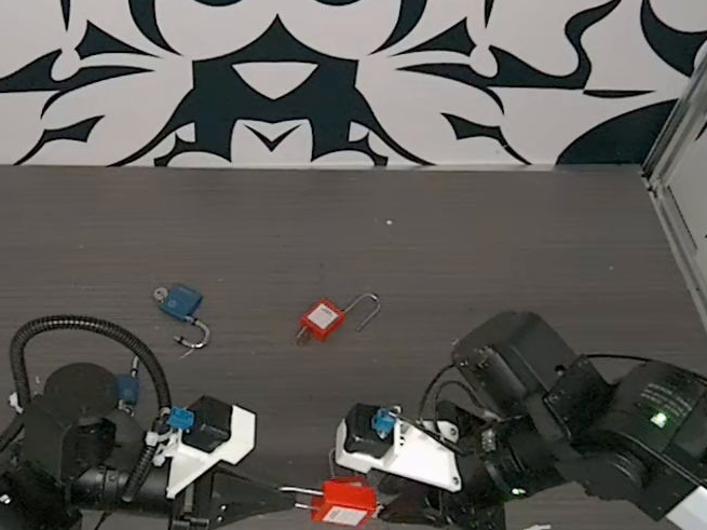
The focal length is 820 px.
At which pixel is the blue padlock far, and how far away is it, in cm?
(181, 301), 107.8 cm
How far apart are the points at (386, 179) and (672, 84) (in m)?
0.425
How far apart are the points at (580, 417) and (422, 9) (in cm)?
70.6
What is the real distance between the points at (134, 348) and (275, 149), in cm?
75.3
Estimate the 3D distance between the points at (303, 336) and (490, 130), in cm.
46.9
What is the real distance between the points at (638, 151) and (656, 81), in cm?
14.7
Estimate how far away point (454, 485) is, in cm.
60.7
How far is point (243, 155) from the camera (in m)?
1.276
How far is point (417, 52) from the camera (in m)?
1.127
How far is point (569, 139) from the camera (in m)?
1.253
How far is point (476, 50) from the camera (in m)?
1.142
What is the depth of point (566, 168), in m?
1.276
